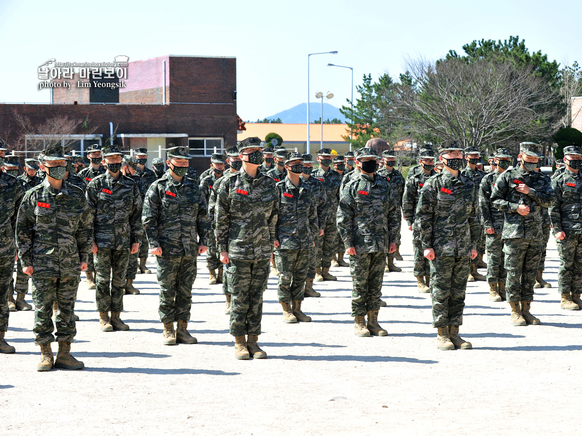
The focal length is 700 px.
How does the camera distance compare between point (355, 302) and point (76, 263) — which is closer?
point (76, 263)

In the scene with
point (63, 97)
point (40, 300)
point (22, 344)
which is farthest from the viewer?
point (63, 97)

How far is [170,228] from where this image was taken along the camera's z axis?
8881 millimetres

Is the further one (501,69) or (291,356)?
(501,69)

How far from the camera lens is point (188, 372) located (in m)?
7.68

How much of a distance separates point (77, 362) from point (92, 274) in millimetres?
6744

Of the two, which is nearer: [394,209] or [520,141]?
[394,209]

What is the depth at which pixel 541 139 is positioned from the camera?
1702 inches

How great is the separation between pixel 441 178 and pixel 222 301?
5151 mm

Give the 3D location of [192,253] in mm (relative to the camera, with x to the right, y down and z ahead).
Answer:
(-1244, 453, 8924)

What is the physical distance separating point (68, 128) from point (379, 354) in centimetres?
4176

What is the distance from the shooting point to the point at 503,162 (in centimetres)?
1078

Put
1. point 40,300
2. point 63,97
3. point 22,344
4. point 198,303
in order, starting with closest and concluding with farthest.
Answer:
1. point 40,300
2. point 22,344
3. point 198,303
4. point 63,97

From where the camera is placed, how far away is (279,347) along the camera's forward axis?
8.87 meters

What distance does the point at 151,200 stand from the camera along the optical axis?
899cm

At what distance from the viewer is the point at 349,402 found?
6.58m

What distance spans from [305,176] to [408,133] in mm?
34706

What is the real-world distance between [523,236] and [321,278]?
5.67 meters

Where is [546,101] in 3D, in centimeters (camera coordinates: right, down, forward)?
(1511, -692, 4149)

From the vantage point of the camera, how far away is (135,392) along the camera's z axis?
22.7ft

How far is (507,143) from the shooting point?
42.3m

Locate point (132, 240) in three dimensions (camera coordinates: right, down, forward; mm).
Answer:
(-2241, 322, 10000)

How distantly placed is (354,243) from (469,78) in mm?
35056
